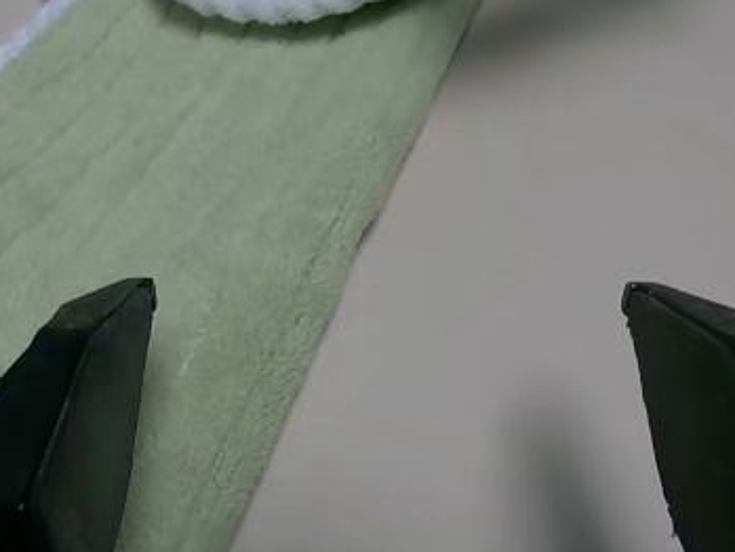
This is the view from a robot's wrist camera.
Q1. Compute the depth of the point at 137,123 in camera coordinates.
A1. Around 21.8 cm

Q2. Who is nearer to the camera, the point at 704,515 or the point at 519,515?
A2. The point at 704,515

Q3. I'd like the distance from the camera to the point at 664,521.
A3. Around 15.8 cm

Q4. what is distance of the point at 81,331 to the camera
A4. Around 9.7 cm

